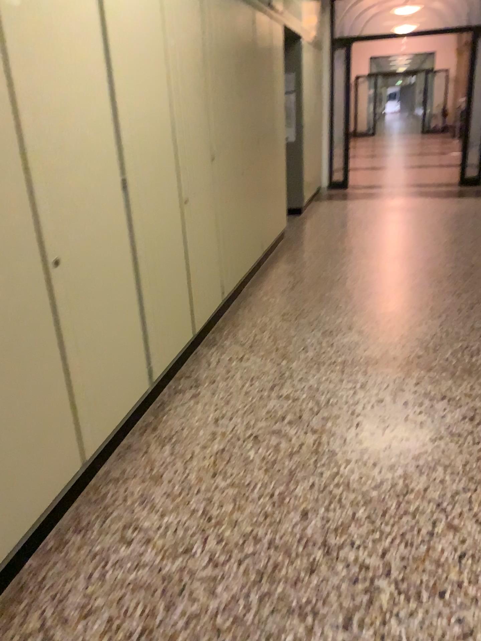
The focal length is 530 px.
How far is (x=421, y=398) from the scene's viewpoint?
107 inches

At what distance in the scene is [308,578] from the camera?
172cm

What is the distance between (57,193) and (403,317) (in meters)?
2.65

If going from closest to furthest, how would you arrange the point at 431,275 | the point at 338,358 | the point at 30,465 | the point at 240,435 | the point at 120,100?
the point at 30,465
the point at 120,100
the point at 240,435
the point at 338,358
the point at 431,275

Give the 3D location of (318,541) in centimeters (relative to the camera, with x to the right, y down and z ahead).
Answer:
(28, 80, 186)

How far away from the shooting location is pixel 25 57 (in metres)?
1.65

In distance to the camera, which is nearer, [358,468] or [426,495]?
[426,495]

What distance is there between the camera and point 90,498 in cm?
212

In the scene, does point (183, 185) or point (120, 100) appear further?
point (183, 185)

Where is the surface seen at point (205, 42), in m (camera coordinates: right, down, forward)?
(-0.20, -1.62, 3.18)

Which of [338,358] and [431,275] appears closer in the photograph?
[338,358]

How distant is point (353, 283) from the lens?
4.57 meters

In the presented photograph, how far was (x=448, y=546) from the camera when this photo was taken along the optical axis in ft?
5.94

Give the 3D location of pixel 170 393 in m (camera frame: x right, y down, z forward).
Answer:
(-0.37, 0.43, 2.88)

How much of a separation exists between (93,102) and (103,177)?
286 millimetres

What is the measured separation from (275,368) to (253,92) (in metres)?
2.44

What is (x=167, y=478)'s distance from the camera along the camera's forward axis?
223 cm

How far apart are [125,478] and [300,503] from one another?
74 cm

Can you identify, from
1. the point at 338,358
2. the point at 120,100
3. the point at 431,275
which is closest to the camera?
the point at 120,100

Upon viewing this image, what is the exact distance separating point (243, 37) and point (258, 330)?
7.10 feet

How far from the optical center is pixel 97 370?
218cm

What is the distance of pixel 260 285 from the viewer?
4684mm

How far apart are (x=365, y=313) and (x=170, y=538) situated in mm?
2467
